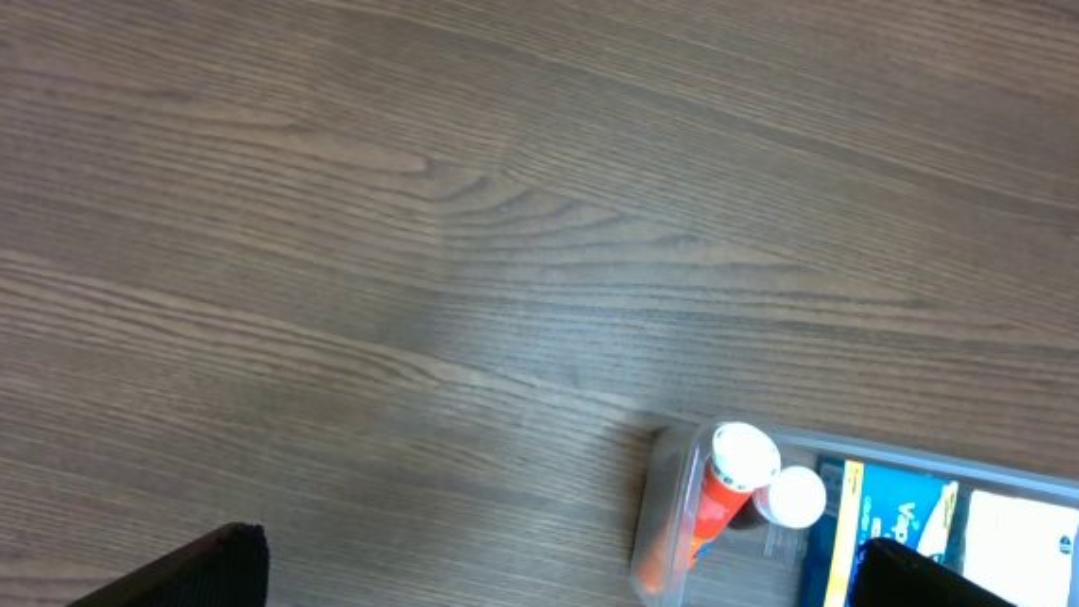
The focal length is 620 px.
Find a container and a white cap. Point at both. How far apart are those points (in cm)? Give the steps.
Container: pixel (720, 606), depth: about 40.3 cm
White cap: pixel (788, 502), depth: about 29.4 cm
Difference in the image plane: about 9.7 cm
Depth difference = 40.3 - 29.4 = 10.9 cm
Straight-line distance = sqrt(difference in the image plane^2 + depth difference^2) = sqrt(9.7^2 + 10.9^2) = 14.6 cm
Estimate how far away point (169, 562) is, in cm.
7.7
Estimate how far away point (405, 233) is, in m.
0.39
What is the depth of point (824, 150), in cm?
43.9
